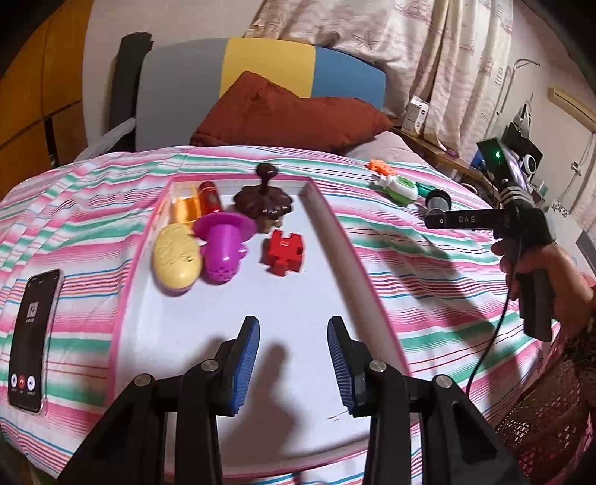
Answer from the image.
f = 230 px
1. distance camera the spot at (165, 200)
[A] 0.229 metres
[B] 0.149 metres
[A]
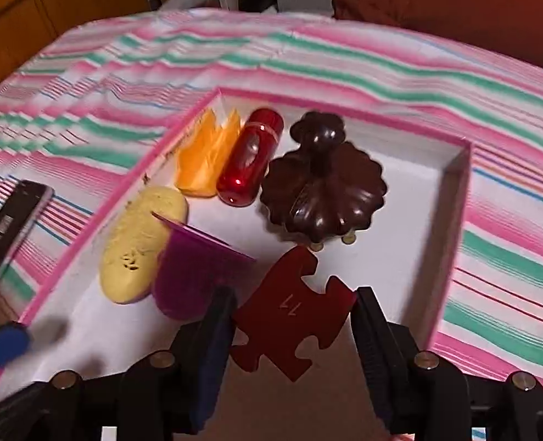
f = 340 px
2. distance camera the spot at (93, 275)
[A] 1.528 metres
[B] 0.764 metres
[C] 0.191 metres
[D] 0.382 metres
[C]
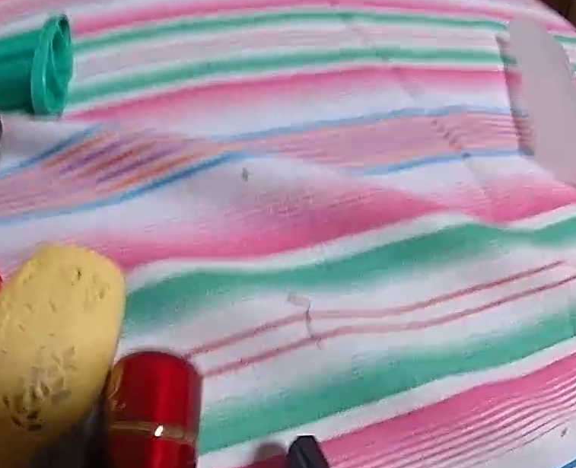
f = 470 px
3. distance camera the spot at (491, 431)
[A] 0.255 metres
[B] 0.135 metres
[B]
